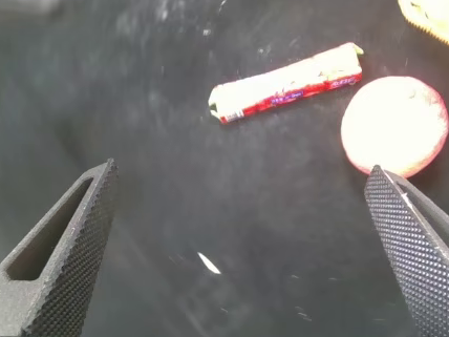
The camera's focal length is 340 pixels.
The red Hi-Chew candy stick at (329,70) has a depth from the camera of 11.2 inches.
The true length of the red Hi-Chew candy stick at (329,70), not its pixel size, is 5.4 inches.
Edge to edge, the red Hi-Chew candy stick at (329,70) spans 1.1 inches.
